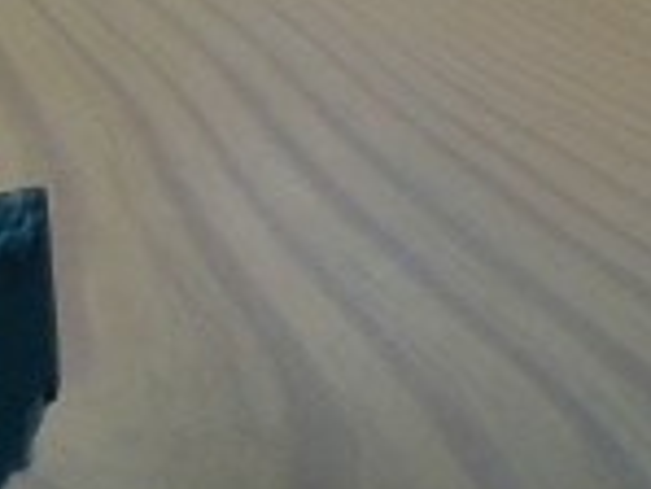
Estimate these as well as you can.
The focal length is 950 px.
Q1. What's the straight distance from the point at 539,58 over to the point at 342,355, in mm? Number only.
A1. 68

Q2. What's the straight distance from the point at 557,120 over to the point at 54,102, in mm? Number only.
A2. 90

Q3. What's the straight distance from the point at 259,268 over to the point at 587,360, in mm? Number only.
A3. 51

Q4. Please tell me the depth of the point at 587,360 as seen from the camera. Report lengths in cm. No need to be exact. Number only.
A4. 14

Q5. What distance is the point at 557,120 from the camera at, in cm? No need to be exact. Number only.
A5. 16

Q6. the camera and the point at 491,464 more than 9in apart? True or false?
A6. False.

